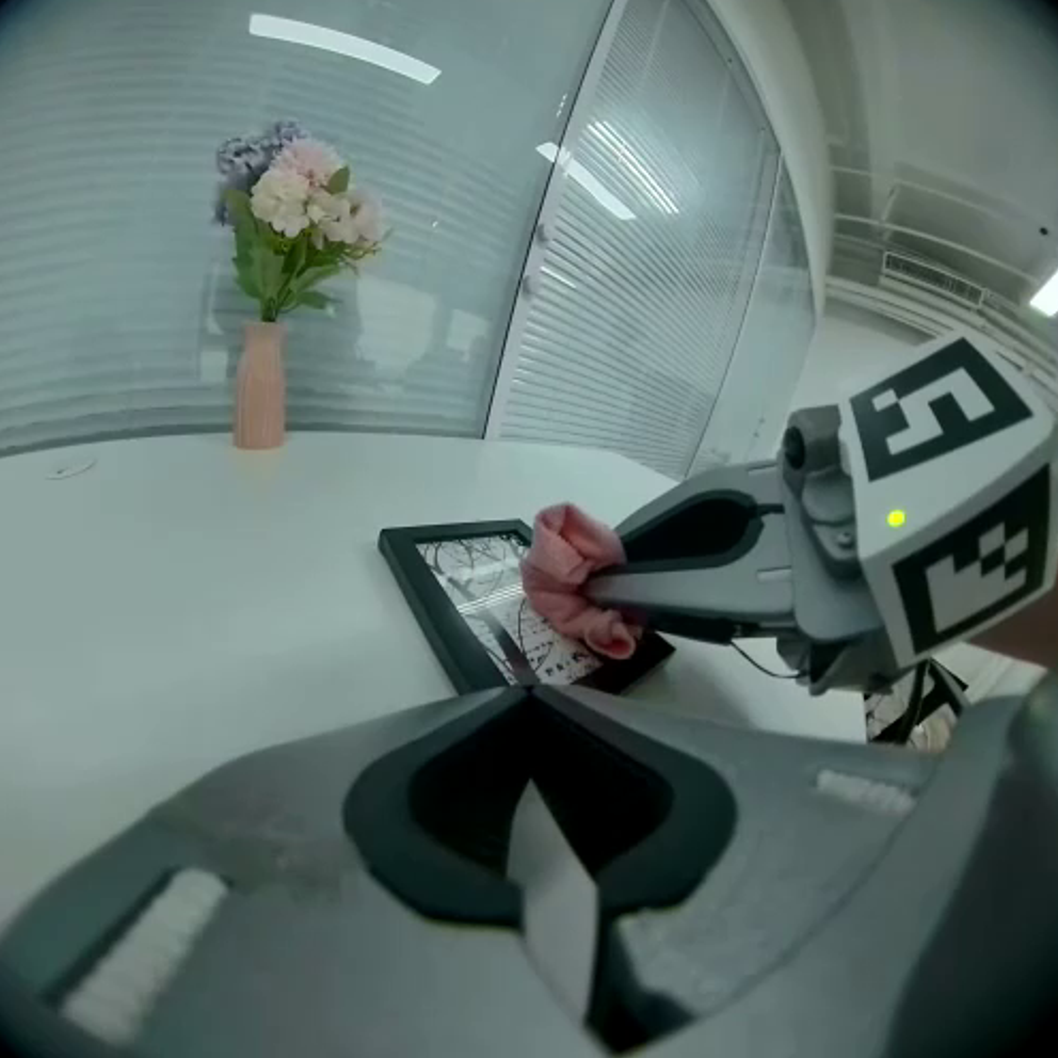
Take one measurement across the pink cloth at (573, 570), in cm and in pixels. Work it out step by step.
Actual span ~ 7.2 cm
Endpoints: (561, 504), (588, 647)
Span in pixels = sqrt((588 - 561)**2 + (647 - 504)**2) = 146 px
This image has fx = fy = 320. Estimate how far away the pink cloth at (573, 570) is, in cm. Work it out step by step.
Depth = focal length * actual span / span in pixels = 320 * 7.2 / 146 = 15.8 cm
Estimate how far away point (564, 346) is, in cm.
58.1
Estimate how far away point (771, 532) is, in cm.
10.8
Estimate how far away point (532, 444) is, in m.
0.622
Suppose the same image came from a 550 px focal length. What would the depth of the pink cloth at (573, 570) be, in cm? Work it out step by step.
Depth = focal length * actual span / span in pixels = 550 * 7.2 / 146 = 27.1 cm
